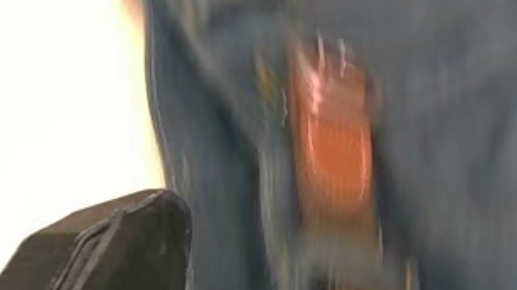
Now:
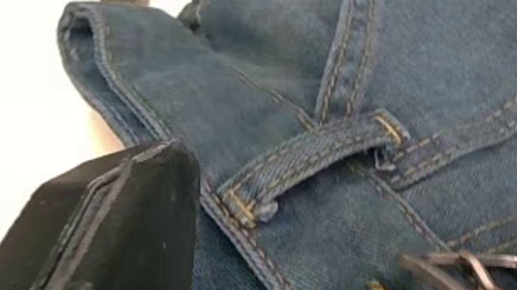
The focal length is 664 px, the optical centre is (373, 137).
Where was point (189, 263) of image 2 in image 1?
on the gripper
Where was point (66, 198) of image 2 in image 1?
on the gripper
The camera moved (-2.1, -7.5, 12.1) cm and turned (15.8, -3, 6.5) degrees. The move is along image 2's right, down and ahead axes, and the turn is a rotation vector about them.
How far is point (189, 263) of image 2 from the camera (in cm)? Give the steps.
In image 1: it moves with the camera, so can't triangulate
Estimated depth ≈ 9.3 cm
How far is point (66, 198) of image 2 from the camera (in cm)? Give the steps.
In image 1: it moves with the camera, so can't triangulate
Estimated depth ≈ 7.2 cm
